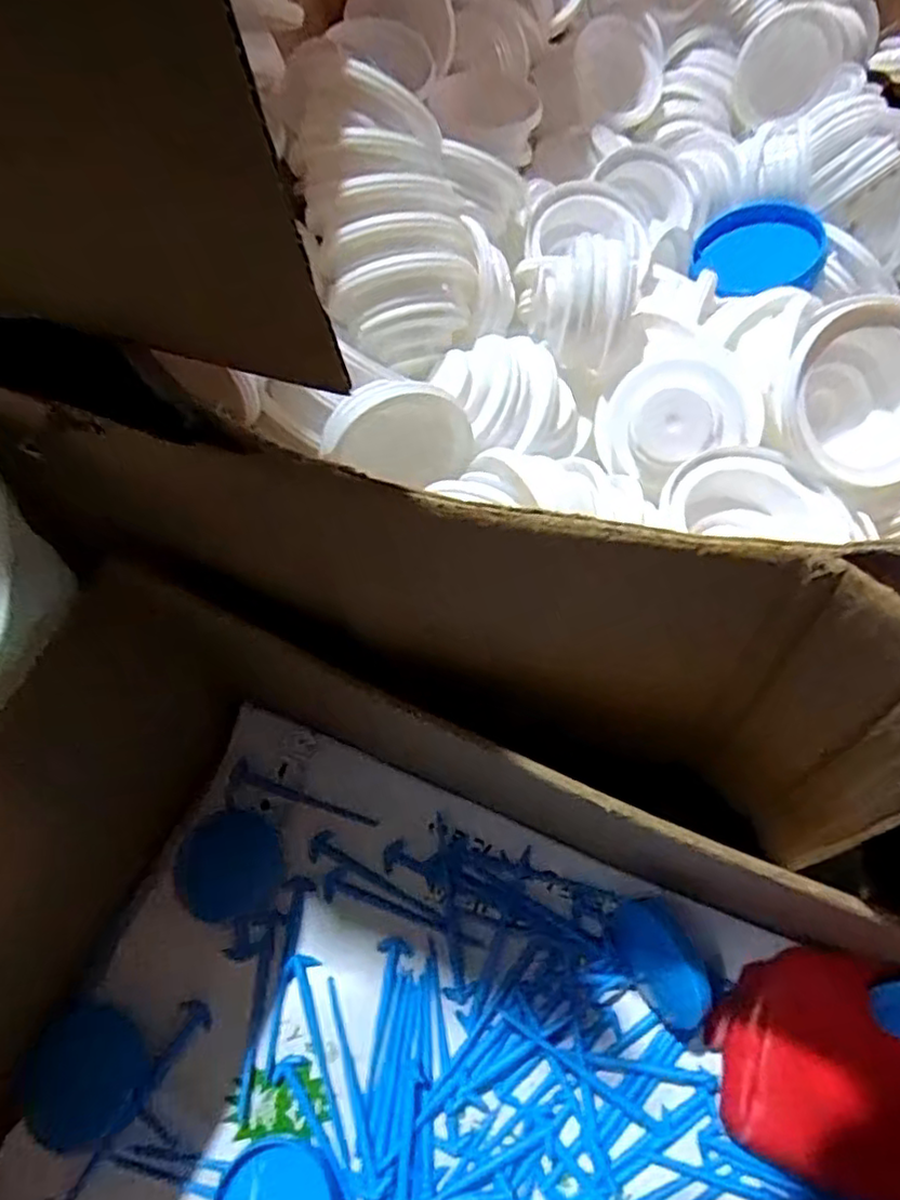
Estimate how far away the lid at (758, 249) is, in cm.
44.8
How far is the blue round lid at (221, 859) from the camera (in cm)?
54.8
